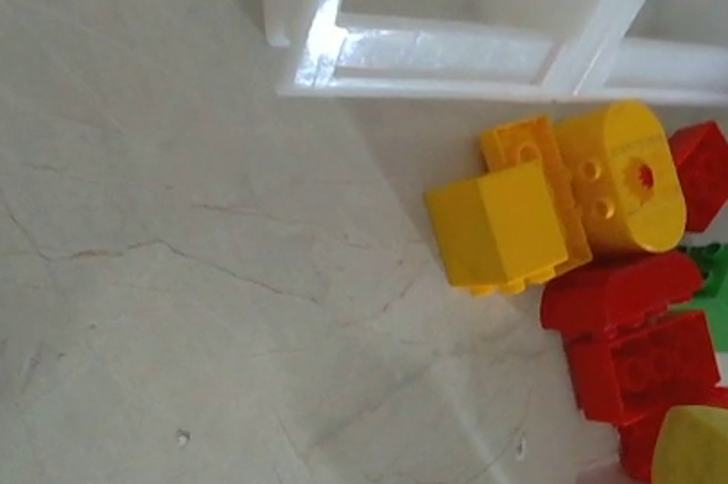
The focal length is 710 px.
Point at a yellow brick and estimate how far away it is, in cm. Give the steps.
Location: (494, 223)
Endpoints: (482, 175), (516, 290)
Span in pixels = √((516 − 482)² + (290 − 175)²) = 120 px
Actual span ≈ 4.2 cm
Distance from the camera = focal length × actual span / span in pixels = 710 × 4.2 / 120 = 24.9 cm
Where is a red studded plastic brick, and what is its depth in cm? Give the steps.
Location: (598, 300)
Endpoints: (541, 309), (702, 284)
Span in pixels = √((702 − 541)² + (309 − 284)²) = 163 px
Actual span ≈ 6.7 cm
Distance from the camera = focal length × actual span / span in pixels = 710 × 6.7 / 163 = 29.2 cm
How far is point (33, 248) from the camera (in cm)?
20.5
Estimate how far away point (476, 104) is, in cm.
29.1
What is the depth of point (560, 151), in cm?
29.0
